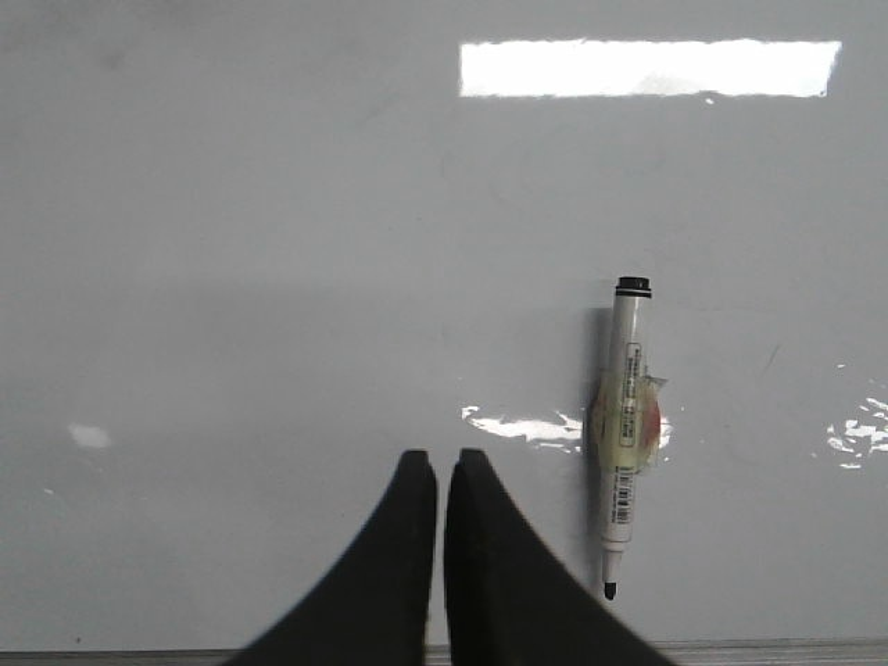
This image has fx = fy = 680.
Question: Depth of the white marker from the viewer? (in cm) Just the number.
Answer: 29.3

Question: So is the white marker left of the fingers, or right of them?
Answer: right

